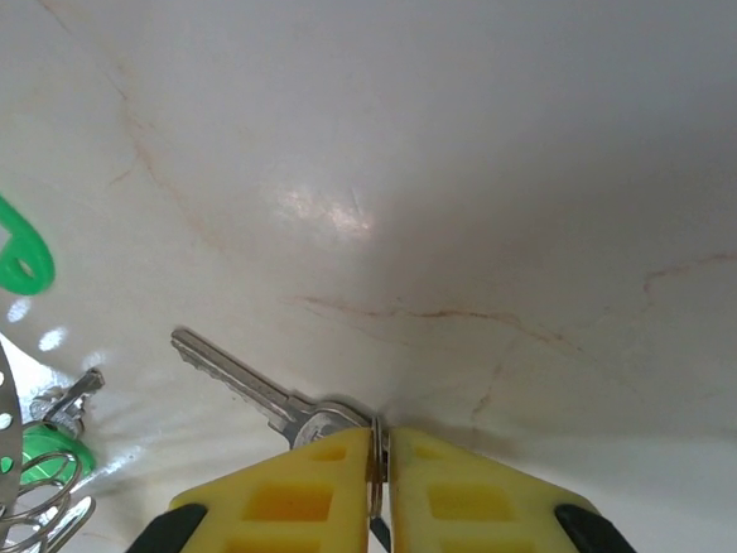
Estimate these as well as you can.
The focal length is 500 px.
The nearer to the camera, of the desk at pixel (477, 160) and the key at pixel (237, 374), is the desk.
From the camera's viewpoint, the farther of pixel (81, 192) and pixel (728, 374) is pixel (81, 192).
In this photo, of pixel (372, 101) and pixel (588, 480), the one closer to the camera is pixel (372, 101).
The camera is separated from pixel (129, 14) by 7.2 cm.
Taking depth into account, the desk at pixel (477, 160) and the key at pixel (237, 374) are 6.8 cm apart.
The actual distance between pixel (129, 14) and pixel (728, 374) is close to 10.2 cm.
